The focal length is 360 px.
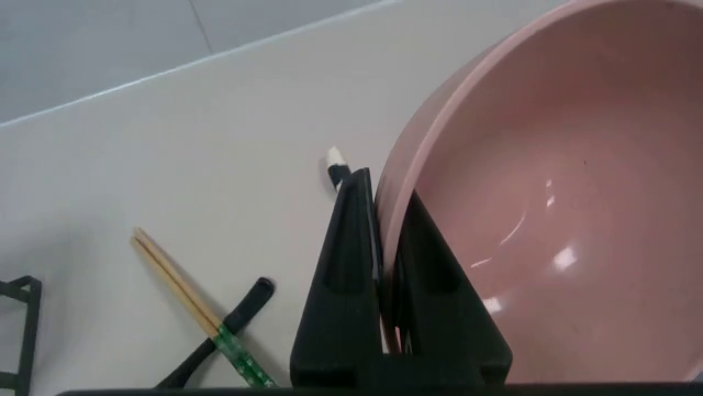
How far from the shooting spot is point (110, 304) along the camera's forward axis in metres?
0.32

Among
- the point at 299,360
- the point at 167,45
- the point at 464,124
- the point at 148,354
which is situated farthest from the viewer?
the point at 167,45

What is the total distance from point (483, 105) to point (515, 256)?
7.6cm

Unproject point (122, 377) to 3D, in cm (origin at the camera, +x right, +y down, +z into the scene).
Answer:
(-17.9, 13.6, 28.2)

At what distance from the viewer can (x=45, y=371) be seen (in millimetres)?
288

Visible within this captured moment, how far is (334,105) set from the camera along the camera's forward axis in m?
0.50

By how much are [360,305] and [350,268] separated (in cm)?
1.1

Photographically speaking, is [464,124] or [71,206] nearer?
[464,124]

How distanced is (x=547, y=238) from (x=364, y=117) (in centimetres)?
34.3

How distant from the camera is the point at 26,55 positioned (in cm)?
46.2

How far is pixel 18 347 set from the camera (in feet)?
0.98

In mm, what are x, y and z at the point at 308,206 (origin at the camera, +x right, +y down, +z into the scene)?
(-44, 2, 383)

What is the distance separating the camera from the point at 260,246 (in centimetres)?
35.4

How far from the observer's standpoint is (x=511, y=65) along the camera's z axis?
117mm

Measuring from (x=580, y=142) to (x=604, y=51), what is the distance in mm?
45

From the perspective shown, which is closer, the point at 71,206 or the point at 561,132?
the point at 561,132

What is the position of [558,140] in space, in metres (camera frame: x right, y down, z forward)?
(0.089, -0.028, 0.153)

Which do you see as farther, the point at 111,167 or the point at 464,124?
the point at 111,167

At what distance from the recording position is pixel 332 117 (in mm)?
478

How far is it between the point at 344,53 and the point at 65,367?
52.7 centimetres

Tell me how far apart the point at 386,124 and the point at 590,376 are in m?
0.36

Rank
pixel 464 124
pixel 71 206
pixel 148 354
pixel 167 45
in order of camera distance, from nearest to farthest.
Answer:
pixel 464 124 < pixel 148 354 < pixel 71 206 < pixel 167 45

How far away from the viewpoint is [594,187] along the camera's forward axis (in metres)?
0.16
